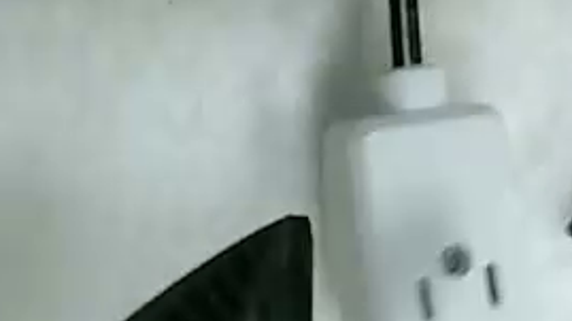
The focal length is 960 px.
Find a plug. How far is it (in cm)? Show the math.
Position in the image: (426, 249)
Edge pixels: (329, 256), (522, 217)
Apparent span = √((522 - 329)² + (256 - 217)²) = 197 px
Real span ≈ 3.4 cm
Depth = focal length × real span / apparent span = 960 × 3.4 / 197 = 16.6 cm
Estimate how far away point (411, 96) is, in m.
0.160
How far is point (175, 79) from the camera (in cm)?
16.8
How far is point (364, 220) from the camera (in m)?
0.156
